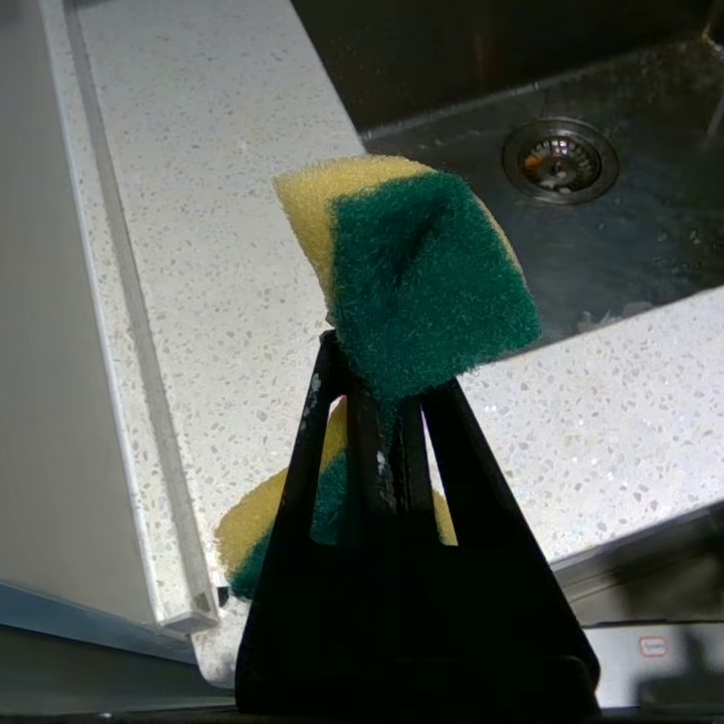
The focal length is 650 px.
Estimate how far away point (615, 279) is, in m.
0.605
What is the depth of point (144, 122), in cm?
43.5
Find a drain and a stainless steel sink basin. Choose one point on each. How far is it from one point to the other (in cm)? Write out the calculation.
Drain: at (557, 154), depth ~ 67.6 cm
Stainless steel sink basin: at (548, 97), depth ~ 70.6 cm
Offset across the image ~ 7.3 cm
Depth offset = 70.6 - 67.6 = 3.0 cm
Distance = sqrt(offset across the image**2 + depth offset**2) = sqrt(7.3**2 + 3.0**2) = 7.9 cm
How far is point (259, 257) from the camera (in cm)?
37.4
